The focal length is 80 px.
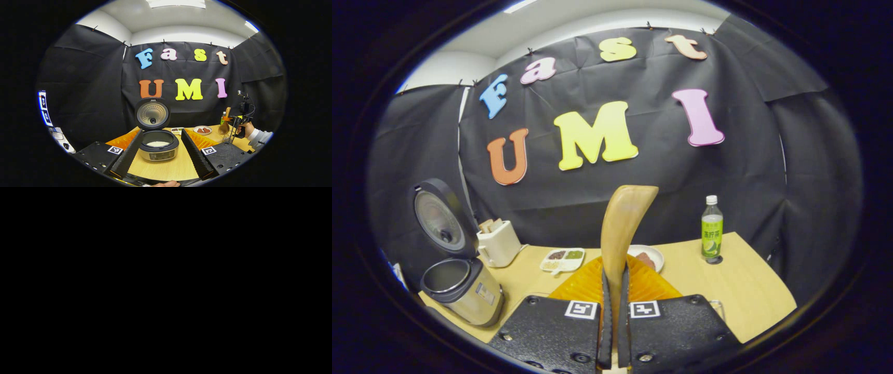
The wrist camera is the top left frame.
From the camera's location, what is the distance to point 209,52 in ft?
3.063

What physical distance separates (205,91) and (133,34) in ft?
6.205

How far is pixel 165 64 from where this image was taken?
988 millimetres

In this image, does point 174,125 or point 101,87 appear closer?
point 101,87

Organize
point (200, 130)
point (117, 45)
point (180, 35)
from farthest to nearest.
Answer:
point (180, 35) > point (117, 45) > point (200, 130)

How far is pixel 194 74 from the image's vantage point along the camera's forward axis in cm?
95.4

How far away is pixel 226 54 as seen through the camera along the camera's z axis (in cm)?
85.5

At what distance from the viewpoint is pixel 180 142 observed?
52.0 cm

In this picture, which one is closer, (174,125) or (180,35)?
(174,125)

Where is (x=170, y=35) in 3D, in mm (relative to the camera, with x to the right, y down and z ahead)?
(90, -1179, 1121)

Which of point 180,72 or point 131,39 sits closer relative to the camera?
point 180,72

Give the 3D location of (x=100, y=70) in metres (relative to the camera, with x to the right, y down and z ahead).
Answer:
(-0.715, -0.297, 0.671)

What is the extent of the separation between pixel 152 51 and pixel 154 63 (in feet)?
0.730

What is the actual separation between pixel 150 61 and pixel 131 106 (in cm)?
70.1

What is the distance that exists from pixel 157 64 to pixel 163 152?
1.015m

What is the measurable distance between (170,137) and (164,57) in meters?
1.022

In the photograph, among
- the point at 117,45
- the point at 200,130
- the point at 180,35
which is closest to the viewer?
the point at 200,130

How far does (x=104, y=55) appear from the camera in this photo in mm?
684

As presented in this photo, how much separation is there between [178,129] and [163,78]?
66.5 cm

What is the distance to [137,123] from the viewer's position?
1.467 feet

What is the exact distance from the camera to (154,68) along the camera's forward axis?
993mm

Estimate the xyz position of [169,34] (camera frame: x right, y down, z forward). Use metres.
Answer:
(0.077, -1.215, 1.130)

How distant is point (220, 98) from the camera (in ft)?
2.853
